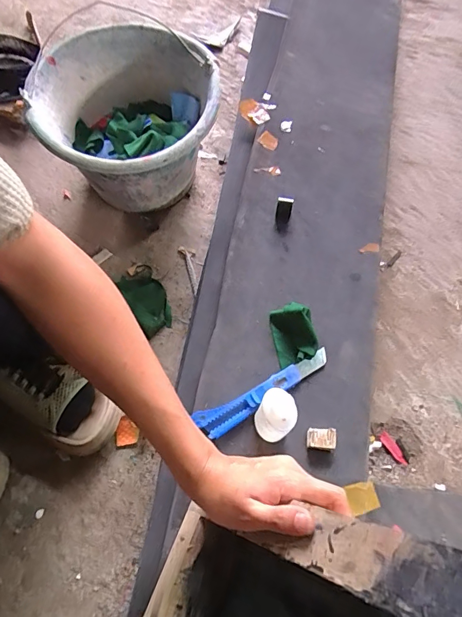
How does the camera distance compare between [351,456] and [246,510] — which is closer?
[246,510]

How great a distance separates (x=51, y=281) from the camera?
0.27 m

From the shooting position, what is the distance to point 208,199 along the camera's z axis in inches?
25.06

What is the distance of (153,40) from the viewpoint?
1.863ft

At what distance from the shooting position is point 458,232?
62.4cm

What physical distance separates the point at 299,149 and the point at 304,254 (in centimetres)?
18.0

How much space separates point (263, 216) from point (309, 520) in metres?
0.40

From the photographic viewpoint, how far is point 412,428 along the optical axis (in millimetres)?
503

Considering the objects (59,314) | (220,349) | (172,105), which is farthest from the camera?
(172,105)

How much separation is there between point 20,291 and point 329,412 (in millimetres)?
331

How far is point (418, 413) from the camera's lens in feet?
1.68

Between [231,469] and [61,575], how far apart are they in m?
0.26

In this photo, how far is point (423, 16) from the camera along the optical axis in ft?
2.81

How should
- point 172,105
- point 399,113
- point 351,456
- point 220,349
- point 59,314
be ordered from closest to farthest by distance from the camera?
point 59,314
point 351,456
point 220,349
point 172,105
point 399,113

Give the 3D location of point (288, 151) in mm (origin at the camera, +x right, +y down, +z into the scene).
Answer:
(86, -235, 611)

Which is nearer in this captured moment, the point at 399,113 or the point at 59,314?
the point at 59,314

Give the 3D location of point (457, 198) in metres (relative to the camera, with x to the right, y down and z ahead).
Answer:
(0.360, -0.176, 0.650)

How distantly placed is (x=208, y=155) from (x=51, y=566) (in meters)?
0.60

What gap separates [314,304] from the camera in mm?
509

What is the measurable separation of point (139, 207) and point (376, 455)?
0.46 meters

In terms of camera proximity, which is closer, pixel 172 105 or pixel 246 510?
pixel 246 510

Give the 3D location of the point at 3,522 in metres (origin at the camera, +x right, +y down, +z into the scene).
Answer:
(-0.248, 0.233, 0.444)

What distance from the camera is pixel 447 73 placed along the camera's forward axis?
780 mm
